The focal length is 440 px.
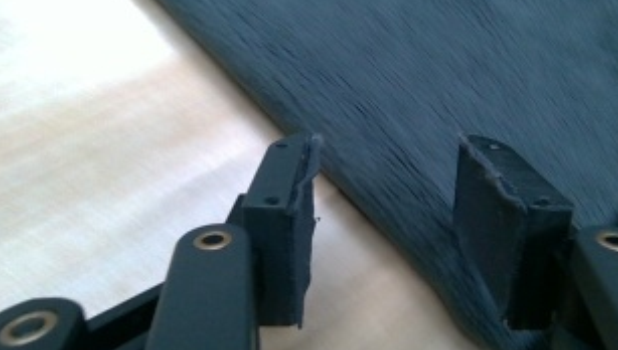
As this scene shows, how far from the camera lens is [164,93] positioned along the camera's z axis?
14.0 cm

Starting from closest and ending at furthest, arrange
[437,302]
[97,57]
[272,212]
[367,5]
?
[272,212] → [437,302] → [97,57] → [367,5]

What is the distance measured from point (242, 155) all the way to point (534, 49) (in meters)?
0.133

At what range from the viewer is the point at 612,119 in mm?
166

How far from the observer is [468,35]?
0.573 feet

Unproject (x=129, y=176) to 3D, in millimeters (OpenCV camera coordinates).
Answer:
(-49, 0, 125)

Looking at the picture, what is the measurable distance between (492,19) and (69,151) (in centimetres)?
16.7

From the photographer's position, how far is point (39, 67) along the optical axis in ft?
0.449

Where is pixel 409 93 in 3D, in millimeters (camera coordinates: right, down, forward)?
(36, -29, 155)

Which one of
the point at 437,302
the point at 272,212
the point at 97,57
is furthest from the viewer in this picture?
the point at 97,57

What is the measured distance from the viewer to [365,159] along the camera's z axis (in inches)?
5.37

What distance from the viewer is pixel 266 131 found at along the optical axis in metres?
0.139

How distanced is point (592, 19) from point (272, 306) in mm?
206

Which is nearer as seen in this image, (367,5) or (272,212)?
(272,212)

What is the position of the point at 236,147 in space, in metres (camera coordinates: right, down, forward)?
(-0.022, -0.008, 0.135)

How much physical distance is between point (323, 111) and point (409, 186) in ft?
0.126

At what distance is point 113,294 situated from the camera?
0.359 ft

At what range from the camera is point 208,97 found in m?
0.142

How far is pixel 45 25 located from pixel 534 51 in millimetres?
183

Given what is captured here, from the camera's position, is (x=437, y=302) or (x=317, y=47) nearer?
(x=437, y=302)

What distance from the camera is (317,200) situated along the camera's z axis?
0.129 meters

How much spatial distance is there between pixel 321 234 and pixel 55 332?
77 millimetres

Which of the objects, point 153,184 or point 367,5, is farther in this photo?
point 367,5
